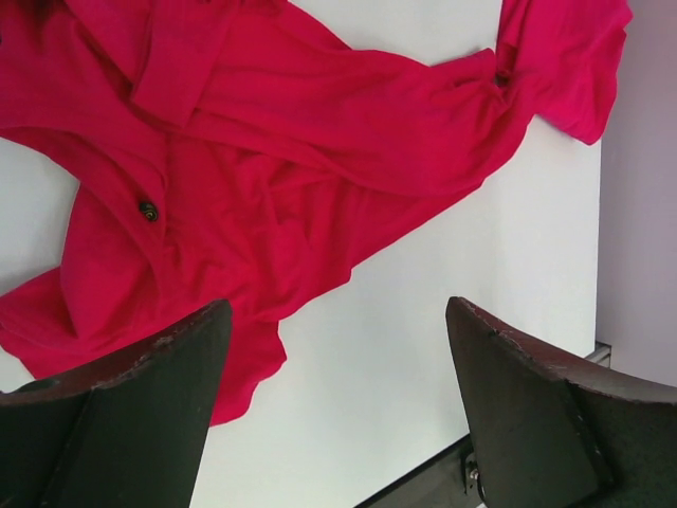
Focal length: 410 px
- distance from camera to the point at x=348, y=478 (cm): 47.1
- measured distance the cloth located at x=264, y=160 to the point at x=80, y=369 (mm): 285
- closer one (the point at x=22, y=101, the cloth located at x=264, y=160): point at x=22, y=101
